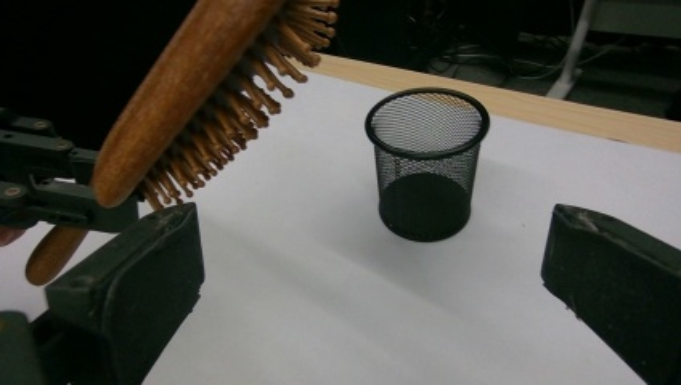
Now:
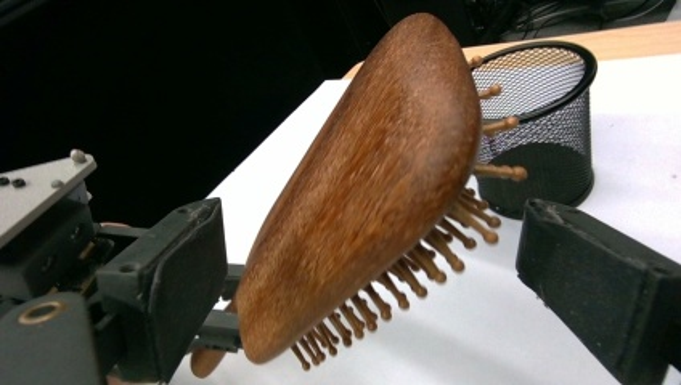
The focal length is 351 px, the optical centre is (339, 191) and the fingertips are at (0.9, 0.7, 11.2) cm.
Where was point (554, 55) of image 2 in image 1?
[462, 106]
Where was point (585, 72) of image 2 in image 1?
[479, 130]
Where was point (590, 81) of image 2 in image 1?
[481, 138]
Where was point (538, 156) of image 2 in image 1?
[432, 185]
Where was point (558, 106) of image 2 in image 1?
[454, 152]
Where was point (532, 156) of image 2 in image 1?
[427, 184]
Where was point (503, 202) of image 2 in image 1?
[396, 221]
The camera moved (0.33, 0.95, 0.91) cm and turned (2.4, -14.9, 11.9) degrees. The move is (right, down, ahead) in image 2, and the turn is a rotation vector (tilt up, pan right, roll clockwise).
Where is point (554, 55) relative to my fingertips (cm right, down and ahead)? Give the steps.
Match in image 1: (462, 106)
Lens distortion: small, but the point shifts too little to triangulate reliably
Depth ≈ 23.2 cm
Right of the camera ≈ 14.4 cm
Down from the camera ≈ -9.2 cm
From the fingertips = (right, down, depth) − fingertips = (14.4, -9.2, 23.2) − (0.9, 0.7, 11.2) = (13.5, -9.9, 12.0) cm
Would closing now pinch that exact spot? no
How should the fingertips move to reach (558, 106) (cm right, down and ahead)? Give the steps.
Match in image 1: (454, 152)
Lens distortion: small
Without the rotation = (454, 152) rotated by (-2.4, 14.9, -11.9) degrees = (555, 127)
Disparity in y = 127 − 106 = 21 px
Pixels from centre = 127 − 191 = -64 px
Depth = (focal length × move down − pixels from centre × move ahead) / disparity = (351 × 0.95 − (-64) × 0.91) / 21 = (333.45 − (-58.24)) / 21 = 391.69 / 21 = 18.7 cm
Right of the camera = (x − centre x) × depth / focal length = (558 − 339) × 18.7 / 351 = 11.7 cm
Down from the camera = (y − centre y) × depth / focal length = (106 − 191) × 18.7 / 351 = -4.5 cm
From the fingertips = (right, down, depth) − fingertips = (11.7, -4.5, 18.7) − (0.9, 0.7, 11.2) = (10.8, -5.2, 7.5) cm
Would closing now pinch that exact spot? no
